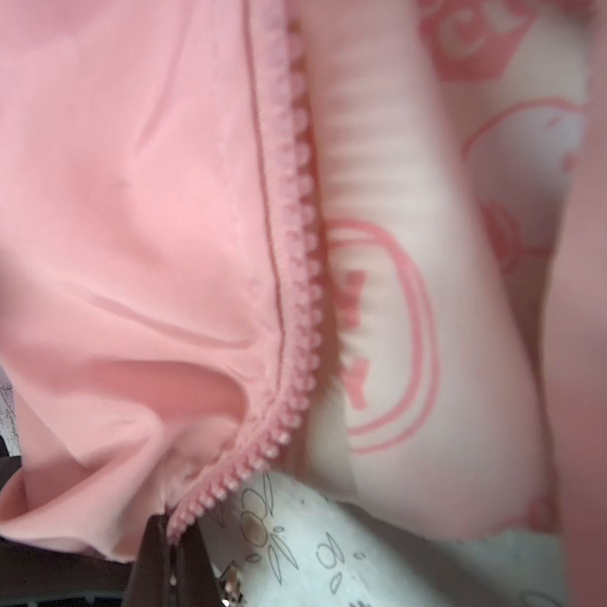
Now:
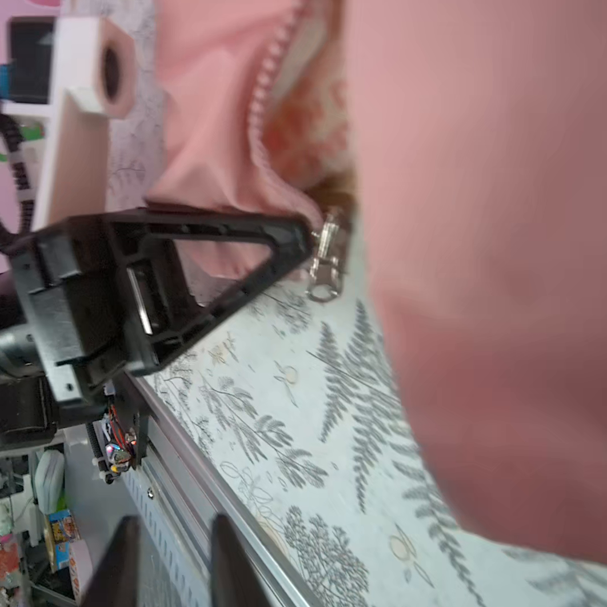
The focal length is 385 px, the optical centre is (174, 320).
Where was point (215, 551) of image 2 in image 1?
moved
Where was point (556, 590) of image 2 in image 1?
out of view
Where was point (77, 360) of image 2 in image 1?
out of view
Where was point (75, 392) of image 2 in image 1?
out of view
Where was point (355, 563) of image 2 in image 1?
out of view
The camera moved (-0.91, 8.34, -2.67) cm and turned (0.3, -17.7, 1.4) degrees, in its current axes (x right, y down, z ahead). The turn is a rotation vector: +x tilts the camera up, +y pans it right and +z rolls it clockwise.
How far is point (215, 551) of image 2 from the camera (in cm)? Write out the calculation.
Match in image 1: it moved, so can't triangulate
Estimated depth ≈ 8.4 cm
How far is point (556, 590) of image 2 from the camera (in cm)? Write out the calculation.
Match in image 1: out of view, so can't triangulate
Estimated depth ≈ 10.1 cm
